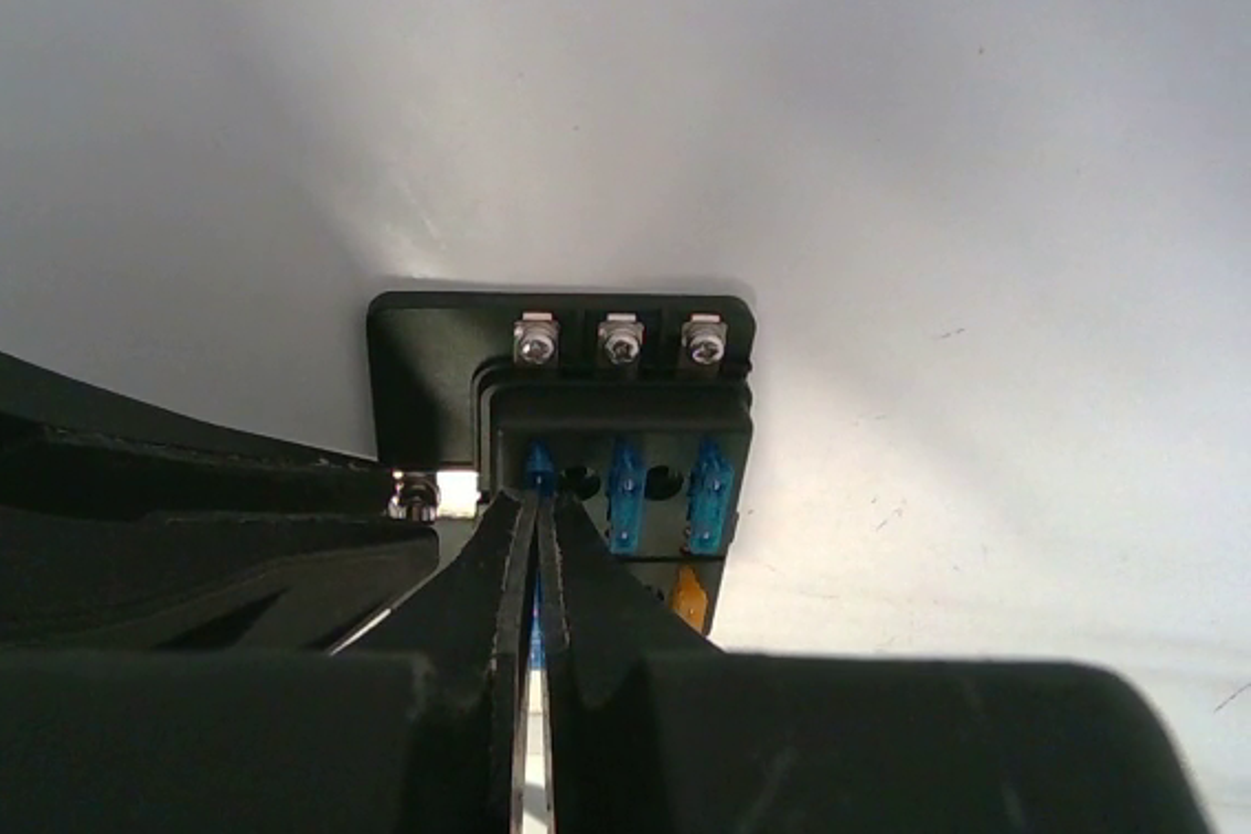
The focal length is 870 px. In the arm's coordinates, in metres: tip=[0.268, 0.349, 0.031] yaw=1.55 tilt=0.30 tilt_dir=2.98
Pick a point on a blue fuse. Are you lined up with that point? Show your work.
Blue fuse: at (713, 475)
Going straight down, the gripper lands at: (517, 430)
Error right in the image ≈ 0.034 m
Error up in the image ≈ 0.005 m (measured in the arm's xy plane; from this camera angle, the point appears below the landing spot)
Image right, in the arm's axes = (cos(yaw), sin(yaw)) = (cos(1.55), sin(1.55)) = (0.021, 1.000)
Image up, in the arm's axes = (-sin(yaw), cos(yaw)) = (-1.000, 0.021)
Move = error right × image right + error up × image up = 0.034 × (0.021, 1.000) + 0.005 × (-1.000, 0.021) = (-0.004, 0.034) m
Target = tip + move = (0.268, 0.349) + (-0.004, 0.034) = (0.264, 0.383) m
Distance to move = √((-0.004)² + 0.034²) = 0.034 m
Lined up (within 0.02 m)? 0.034 ≥ 0.02, so no
